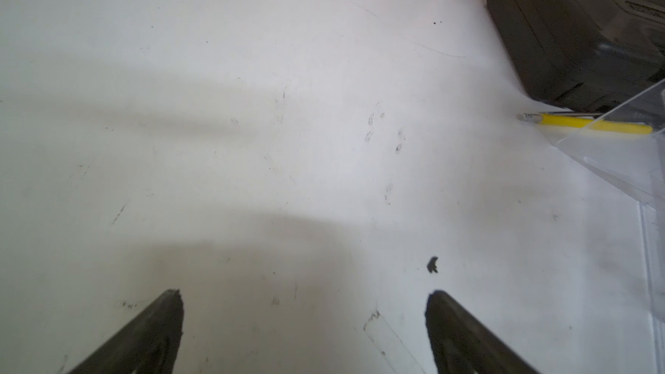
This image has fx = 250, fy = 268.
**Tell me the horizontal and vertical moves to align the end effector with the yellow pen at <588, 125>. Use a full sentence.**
Getting the TCP in line with the yellow pen at <588, 125> takes 11.0 in right and 0.3 in up.

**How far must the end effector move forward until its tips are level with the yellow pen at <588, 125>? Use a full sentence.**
Ignoring sideways offset, the yellow pen at <588, 125> is ahead of the fingertips along the approach axis by 6.8 in.

